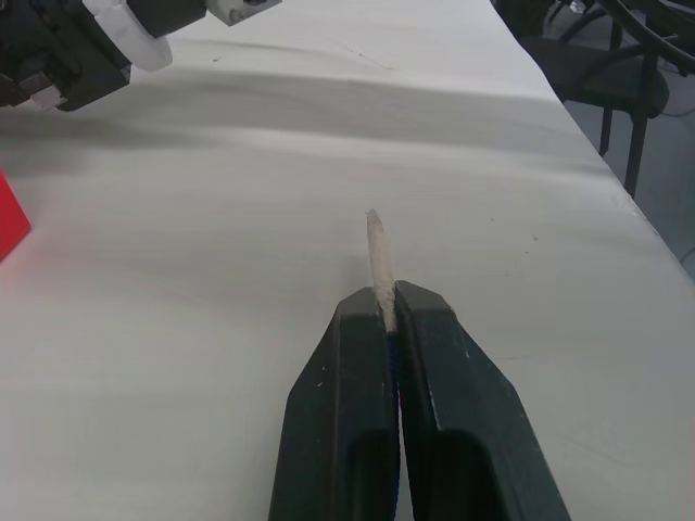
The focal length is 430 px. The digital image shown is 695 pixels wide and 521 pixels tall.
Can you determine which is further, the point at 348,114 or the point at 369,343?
the point at 348,114

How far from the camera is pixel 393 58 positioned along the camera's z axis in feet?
0.875

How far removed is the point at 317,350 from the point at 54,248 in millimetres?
105

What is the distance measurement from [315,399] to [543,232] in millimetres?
122

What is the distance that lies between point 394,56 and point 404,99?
0.196ft

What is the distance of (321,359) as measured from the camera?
7.2 cm

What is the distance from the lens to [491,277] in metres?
0.132

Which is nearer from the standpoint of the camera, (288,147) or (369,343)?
(369,343)

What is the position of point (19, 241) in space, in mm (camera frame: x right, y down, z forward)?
(-102, -5, 130)

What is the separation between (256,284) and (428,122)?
0.133 metres

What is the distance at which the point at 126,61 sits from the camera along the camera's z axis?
6.18 inches

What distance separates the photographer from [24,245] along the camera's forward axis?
0.132 m

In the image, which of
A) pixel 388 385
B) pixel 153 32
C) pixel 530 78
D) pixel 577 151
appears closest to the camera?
pixel 388 385

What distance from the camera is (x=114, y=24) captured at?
144mm

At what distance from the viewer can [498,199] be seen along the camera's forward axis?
16.7cm

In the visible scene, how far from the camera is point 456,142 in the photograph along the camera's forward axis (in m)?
0.198

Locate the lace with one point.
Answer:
(377, 254)

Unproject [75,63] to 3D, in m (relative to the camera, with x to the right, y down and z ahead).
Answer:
(-0.096, -0.069, 0.149)
